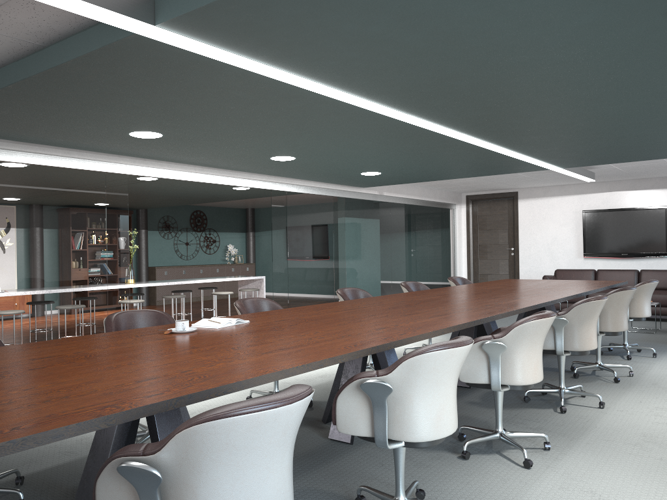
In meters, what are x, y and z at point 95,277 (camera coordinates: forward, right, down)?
(5.35, -2.20, 0.25)

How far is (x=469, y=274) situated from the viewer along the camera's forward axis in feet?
37.3

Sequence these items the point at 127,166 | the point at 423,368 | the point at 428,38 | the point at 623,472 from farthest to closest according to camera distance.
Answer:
the point at 127,166, the point at 623,472, the point at 428,38, the point at 423,368

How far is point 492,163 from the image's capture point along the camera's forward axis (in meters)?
6.40

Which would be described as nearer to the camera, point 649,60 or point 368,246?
point 649,60

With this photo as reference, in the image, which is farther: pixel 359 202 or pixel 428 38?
pixel 359 202

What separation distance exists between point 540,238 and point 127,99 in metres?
8.67

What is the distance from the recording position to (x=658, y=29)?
2504 millimetres

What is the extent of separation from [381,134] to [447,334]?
352 centimetres

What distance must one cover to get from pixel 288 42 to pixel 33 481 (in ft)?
7.94

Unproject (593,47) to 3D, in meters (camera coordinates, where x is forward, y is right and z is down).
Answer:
(2.72, 1.23, -0.95)

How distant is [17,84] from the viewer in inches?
124

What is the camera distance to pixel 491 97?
3598mm

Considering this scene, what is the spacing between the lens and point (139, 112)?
3.81 metres

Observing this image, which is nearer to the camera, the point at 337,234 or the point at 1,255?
the point at 1,255

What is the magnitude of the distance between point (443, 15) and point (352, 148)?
3.00 m

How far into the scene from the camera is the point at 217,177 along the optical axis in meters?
6.51

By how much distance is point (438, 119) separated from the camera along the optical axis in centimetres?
417

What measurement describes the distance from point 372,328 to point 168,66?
1.66 metres

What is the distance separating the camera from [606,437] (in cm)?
332

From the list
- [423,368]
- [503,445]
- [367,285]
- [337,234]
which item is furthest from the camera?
[367,285]

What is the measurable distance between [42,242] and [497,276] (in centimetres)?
833

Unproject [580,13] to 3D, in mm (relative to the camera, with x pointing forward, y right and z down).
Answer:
(2314, 988, -949)
